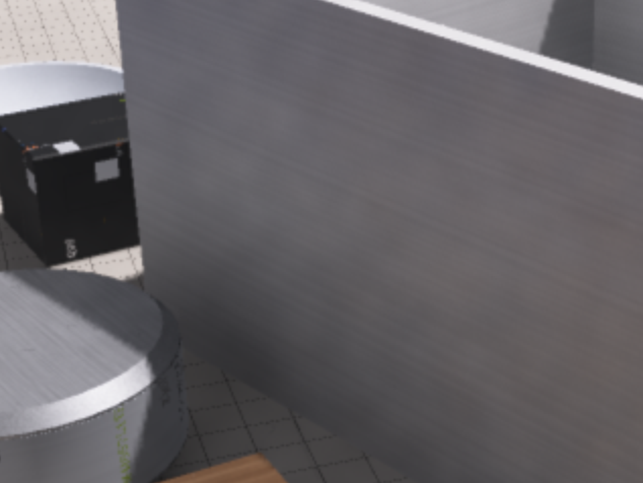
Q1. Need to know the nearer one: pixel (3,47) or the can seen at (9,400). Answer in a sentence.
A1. Pretty sure it's the can seen at (9,400).

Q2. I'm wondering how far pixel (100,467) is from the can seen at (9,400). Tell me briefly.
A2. Just about 0.027 m.

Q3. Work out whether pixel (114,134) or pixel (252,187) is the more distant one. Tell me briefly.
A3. Probably pixel (114,134).

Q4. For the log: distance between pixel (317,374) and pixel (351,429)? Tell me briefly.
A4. Estimated: 0.017 m.

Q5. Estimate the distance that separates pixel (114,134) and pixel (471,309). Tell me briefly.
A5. About 0.198 m, straight-line.

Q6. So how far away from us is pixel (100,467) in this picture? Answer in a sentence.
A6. It's 0.383 m away.

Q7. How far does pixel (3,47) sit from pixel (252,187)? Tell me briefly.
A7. Around 0.357 m.

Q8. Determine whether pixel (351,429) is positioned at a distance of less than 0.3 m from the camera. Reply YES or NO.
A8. NO

